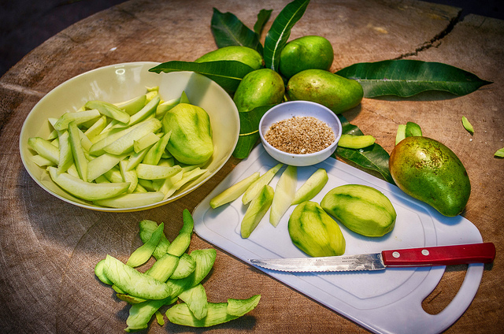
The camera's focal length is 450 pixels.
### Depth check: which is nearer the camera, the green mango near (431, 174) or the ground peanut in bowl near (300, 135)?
the green mango

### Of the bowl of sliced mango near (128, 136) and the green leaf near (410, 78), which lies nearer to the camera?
the bowl of sliced mango

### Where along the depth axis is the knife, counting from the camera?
38 cm

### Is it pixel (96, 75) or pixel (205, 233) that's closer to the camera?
pixel (205, 233)

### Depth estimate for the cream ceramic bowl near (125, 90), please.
50 cm

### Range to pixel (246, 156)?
46 cm

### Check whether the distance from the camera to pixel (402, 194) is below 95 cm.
yes

